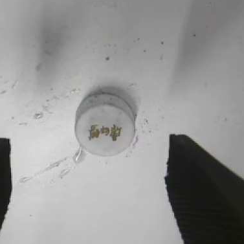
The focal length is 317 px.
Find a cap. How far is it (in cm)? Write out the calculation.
Position in the image: (105, 123)
Edge pixels: (104, 89), (104, 156)
Apparent span = 156 - 89 = 67 px
True span ≈ 3.2 cm
Depth = focal length × true span / apparent span = 317 × 3.2 / 67 = 15.1 cm
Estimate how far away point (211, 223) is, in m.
0.083
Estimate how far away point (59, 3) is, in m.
0.136
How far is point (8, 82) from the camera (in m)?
0.152
